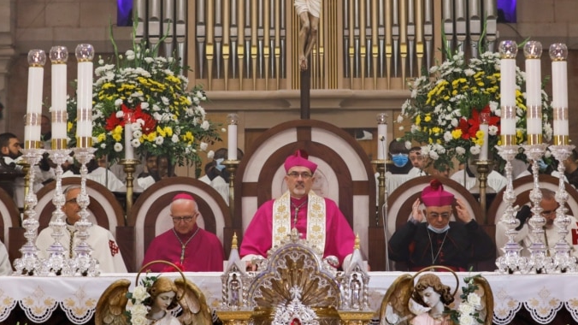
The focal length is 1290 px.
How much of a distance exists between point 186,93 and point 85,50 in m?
3.50

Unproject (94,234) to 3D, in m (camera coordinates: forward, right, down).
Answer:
(9.50, -1.43, 0.53)

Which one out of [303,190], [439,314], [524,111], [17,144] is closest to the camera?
[439,314]

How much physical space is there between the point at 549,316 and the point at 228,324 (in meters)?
1.85

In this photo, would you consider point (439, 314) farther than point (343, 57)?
No

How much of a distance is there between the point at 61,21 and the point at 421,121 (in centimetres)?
677

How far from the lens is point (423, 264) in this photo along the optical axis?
898cm

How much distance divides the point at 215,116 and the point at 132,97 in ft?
17.0

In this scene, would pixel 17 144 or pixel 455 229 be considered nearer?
pixel 455 229

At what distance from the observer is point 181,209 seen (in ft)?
29.7

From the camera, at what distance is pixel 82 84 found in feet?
25.3

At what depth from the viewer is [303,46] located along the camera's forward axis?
9248mm

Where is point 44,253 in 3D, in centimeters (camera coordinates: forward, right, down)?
(918, -173, 64)

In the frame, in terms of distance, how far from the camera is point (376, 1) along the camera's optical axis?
1562 centimetres

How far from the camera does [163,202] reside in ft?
32.2

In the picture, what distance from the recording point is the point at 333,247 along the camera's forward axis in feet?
27.9

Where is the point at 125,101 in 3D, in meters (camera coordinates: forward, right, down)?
(10.73, -1.36, -0.51)

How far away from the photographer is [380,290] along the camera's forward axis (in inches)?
288

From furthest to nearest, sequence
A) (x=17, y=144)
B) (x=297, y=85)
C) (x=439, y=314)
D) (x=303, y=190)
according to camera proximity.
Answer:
(x=297, y=85) → (x=17, y=144) → (x=303, y=190) → (x=439, y=314)

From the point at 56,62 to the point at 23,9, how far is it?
876 centimetres

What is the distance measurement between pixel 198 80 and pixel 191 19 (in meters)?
0.75

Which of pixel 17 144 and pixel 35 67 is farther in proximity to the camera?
pixel 17 144

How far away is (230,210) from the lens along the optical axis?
9727 mm
